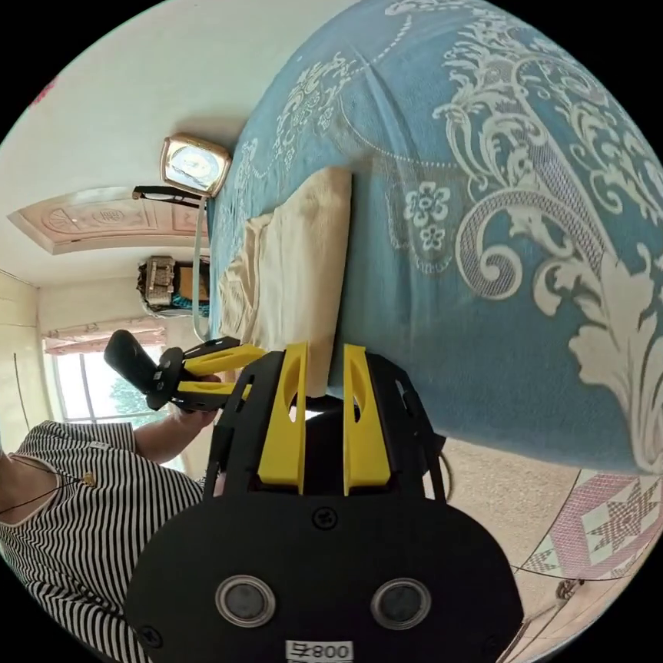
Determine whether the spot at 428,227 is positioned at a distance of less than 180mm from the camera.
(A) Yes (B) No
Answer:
(A)
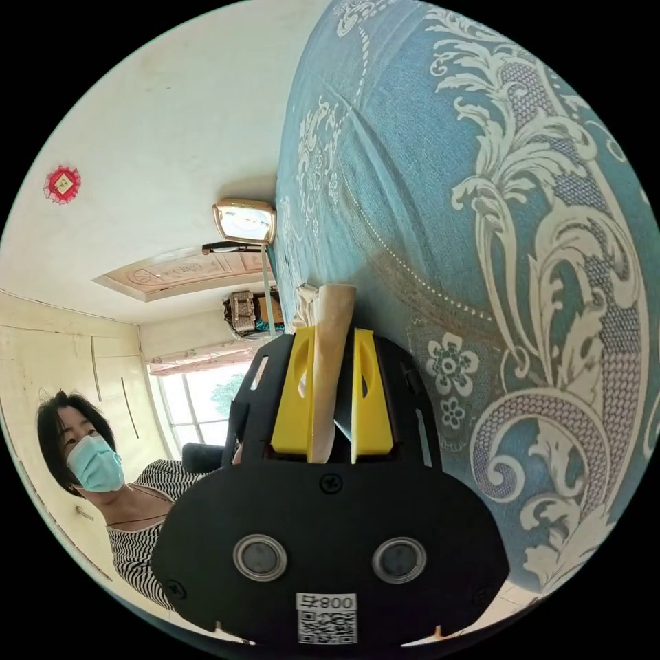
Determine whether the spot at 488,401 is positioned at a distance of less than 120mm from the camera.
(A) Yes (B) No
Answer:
(A)
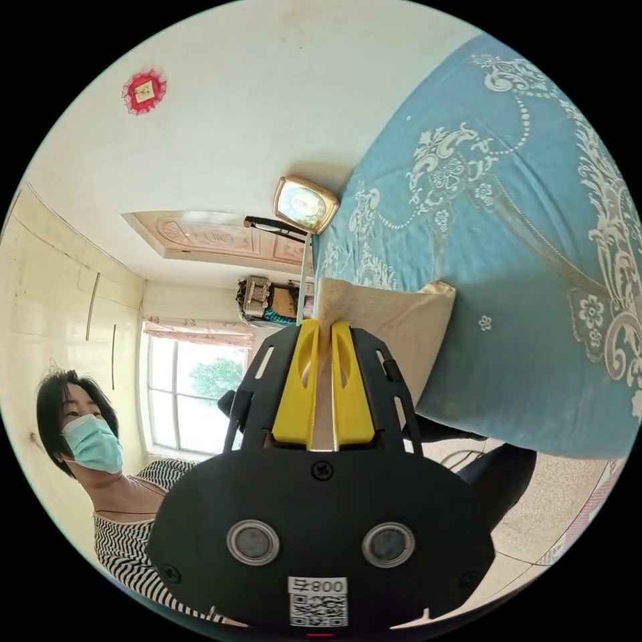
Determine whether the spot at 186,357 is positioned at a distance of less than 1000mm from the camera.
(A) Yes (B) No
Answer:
(B)
